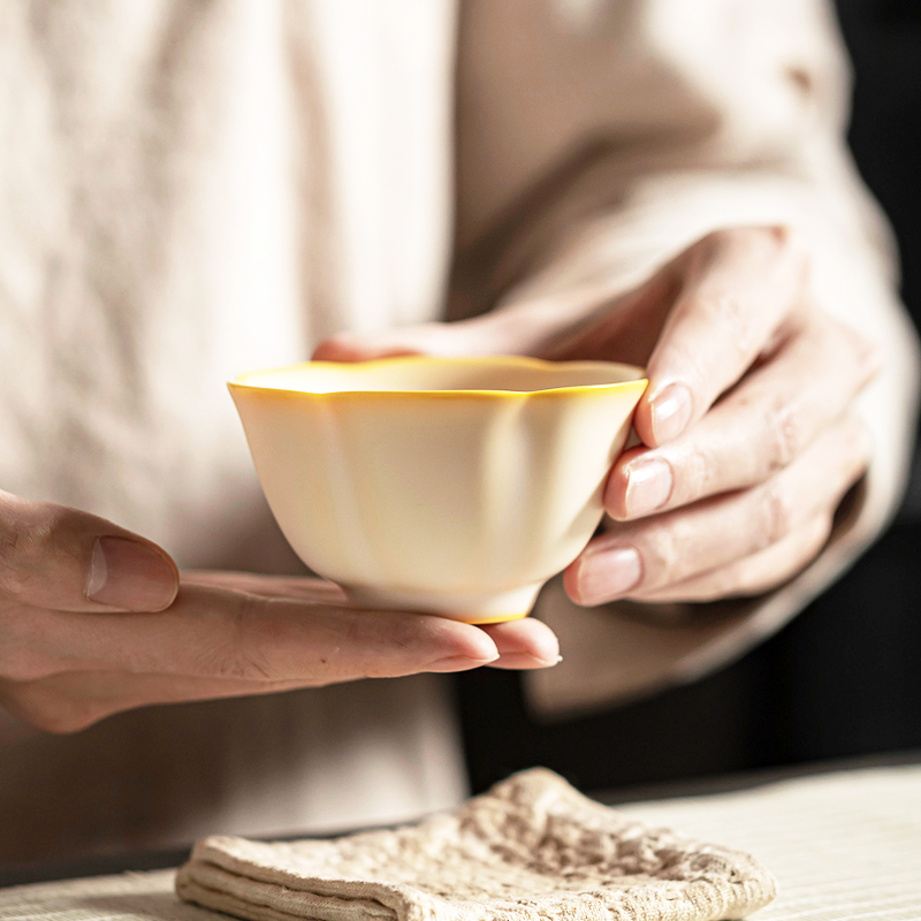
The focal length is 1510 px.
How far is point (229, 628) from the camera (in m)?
0.275
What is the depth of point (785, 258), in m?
0.341
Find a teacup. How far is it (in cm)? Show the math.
Location: (439, 473)
Edges: (259, 473), (608, 470)
Apparent size = √((608 − 259)² + (473 − 470)²) = 349 px
Physical size ≈ 6.2 cm
Distance = focal length × physical size / apparent size = 1510 × 6.2 / 349 = 26.8 cm
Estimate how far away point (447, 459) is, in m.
0.258
